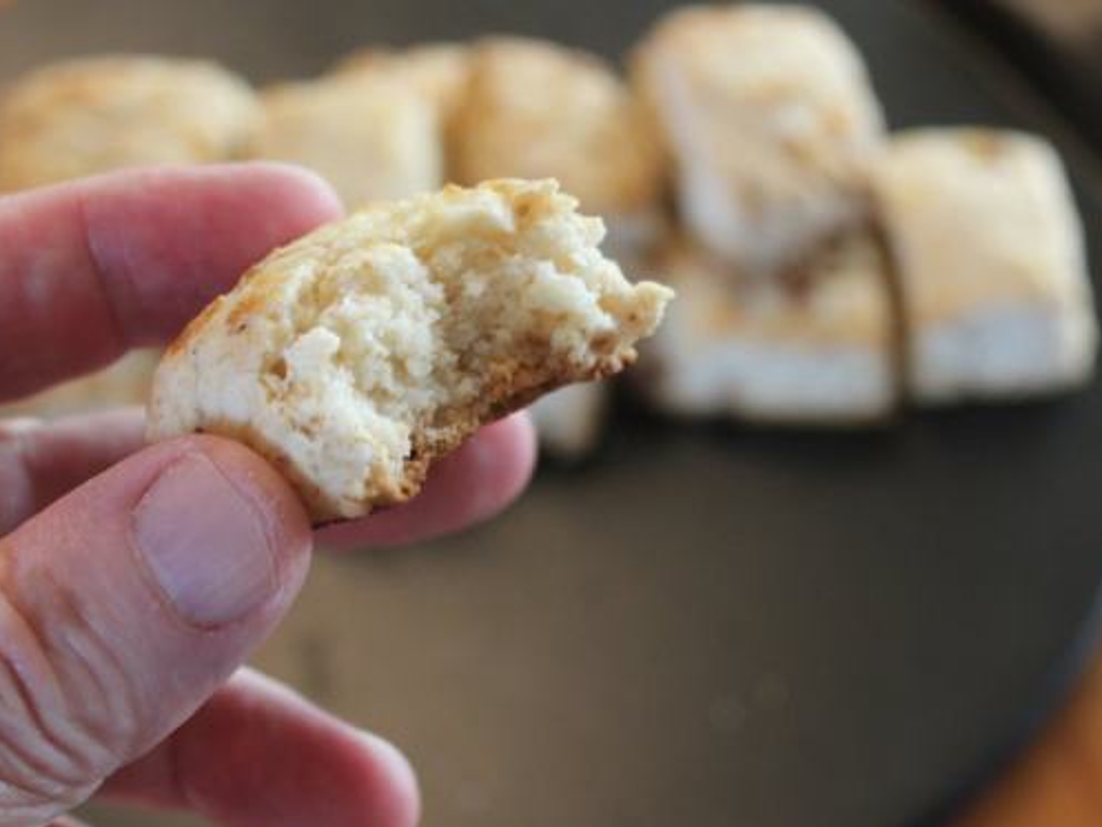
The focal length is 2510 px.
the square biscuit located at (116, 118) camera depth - 36.6 cm.
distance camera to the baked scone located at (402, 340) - 23.2 cm.
